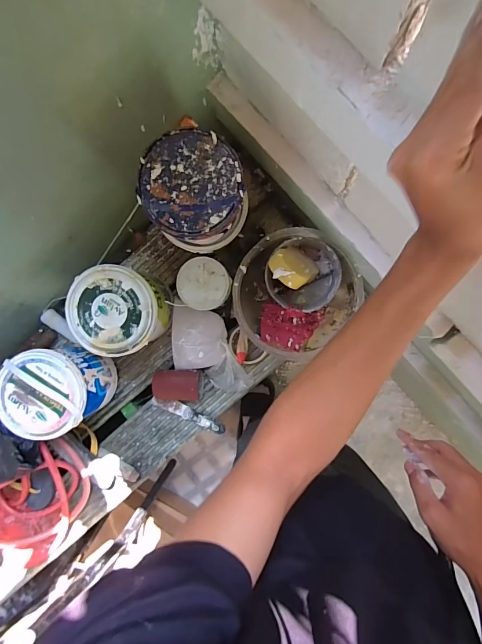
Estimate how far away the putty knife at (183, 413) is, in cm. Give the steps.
Edges: (153, 397), (224, 432)
True size parallel to the image plane ≈ 19.4 cm
Size in pixels = √((224 − 153)² + (432 − 397)²) = 79 px
Focal length ≈ 370 px
Depth = focal length × true size / size in pixels = 370 × 19.4 / 79 = 90.9 cm
